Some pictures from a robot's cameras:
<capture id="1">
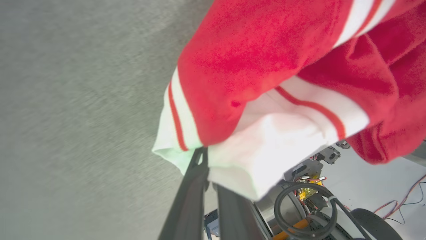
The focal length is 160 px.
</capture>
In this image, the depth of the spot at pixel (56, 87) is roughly 96 millimeters.
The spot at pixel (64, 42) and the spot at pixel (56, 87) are 28 millimeters apart.
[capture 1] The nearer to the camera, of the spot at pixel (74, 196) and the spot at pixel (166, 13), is the spot at pixel (166, 13).
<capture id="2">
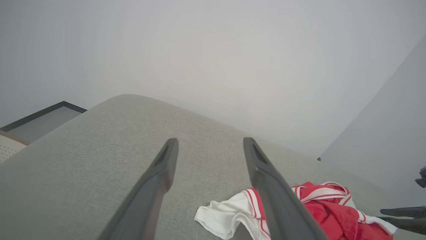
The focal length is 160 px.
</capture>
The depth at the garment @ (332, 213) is 276 millimeters.
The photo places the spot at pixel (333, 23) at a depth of 545 millimeters.
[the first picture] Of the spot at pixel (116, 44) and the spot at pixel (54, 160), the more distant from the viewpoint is the spot at pixel (54, 160).
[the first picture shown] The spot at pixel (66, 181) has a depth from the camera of 127 millimeters.
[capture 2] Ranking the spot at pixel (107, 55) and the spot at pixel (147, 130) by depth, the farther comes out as the spot at pixel (107, 55).
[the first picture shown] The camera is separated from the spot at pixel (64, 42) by 87 millimeters.
